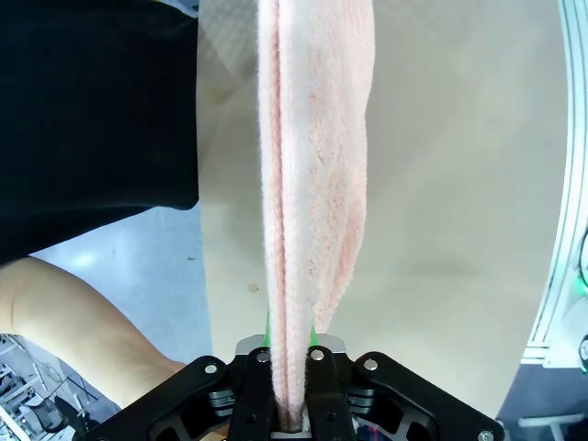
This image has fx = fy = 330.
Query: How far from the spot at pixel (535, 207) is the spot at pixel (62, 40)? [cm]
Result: 66.7 cm
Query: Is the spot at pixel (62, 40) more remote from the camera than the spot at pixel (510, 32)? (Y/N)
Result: N
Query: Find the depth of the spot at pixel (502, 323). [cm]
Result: 45.5 cm
